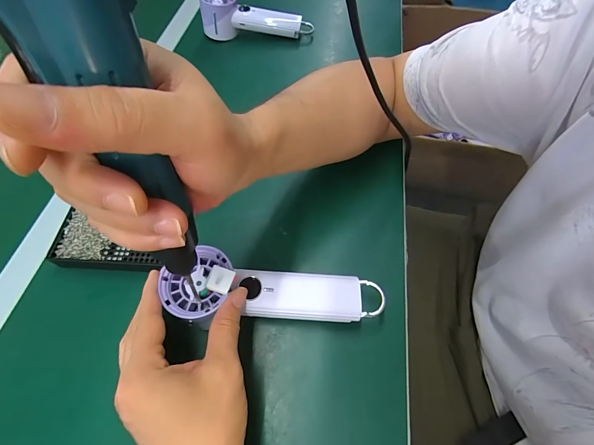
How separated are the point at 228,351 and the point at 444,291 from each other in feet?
1.174

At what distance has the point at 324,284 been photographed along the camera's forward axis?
0.271 meters

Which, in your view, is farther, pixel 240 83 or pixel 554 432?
pixel 240 83

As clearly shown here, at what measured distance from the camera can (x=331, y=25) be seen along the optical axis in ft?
1.734

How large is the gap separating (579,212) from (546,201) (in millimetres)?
40

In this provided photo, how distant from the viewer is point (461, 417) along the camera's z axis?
0.386m

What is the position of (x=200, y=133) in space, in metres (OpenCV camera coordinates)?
(-0.040, -0.037, 0.118)

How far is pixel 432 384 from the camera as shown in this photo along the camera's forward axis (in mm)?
410

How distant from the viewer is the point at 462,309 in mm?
416

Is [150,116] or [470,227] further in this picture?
[470,227]

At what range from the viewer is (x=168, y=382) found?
0.615ft

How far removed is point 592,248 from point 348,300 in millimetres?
190

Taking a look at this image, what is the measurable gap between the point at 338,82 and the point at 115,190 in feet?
0.725

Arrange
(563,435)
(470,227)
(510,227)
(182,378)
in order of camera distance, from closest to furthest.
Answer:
(182,378) < (563,435) < (510,227) < (470,227)

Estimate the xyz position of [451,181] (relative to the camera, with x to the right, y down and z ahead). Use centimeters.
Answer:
(45.7, -12.2, 88.6)

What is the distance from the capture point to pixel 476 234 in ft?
1.484

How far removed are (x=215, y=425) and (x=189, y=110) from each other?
0.607 feet

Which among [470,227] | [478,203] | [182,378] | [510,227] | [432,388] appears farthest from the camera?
[478,203]

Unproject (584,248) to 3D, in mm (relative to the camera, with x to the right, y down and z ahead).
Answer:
(225, 20, 240)

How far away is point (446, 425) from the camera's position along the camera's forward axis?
0.383 m

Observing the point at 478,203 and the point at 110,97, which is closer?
the point at 110,97

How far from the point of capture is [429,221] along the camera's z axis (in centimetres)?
51.8

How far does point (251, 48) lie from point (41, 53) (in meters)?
0.482
